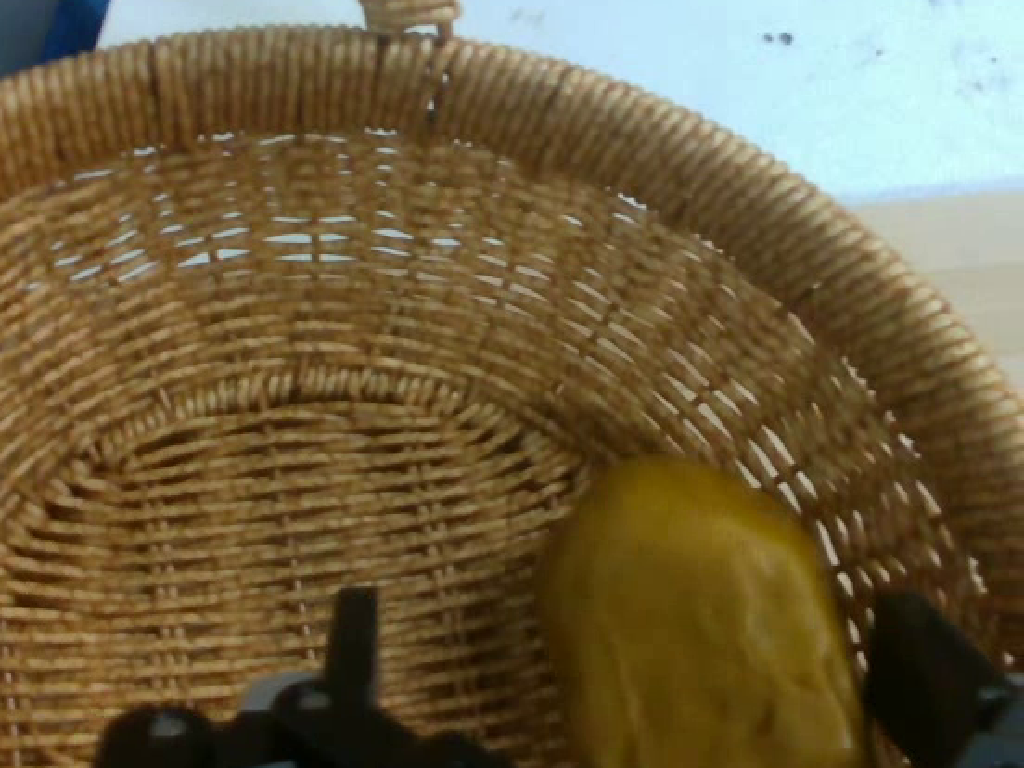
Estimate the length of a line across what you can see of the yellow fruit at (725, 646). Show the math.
True size ≈ 4.9 cm
Endpoints: (563, 706), (835, 606)
Size in pixels = √((835 − 563)² + (706 − 606)²) = 290 px
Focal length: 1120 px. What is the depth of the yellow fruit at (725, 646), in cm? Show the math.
Distance = focal length × true size / size in pixels = 1120 × 4.9 / 290 = 18.9 cm
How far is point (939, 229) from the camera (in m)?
0.286
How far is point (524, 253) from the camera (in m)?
0.239
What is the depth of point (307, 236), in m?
0.244
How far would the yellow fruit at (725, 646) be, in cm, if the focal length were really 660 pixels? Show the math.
Distance = focal length × true size / size in pixels = 660 × 4.9 / 290 = 11.2 cm
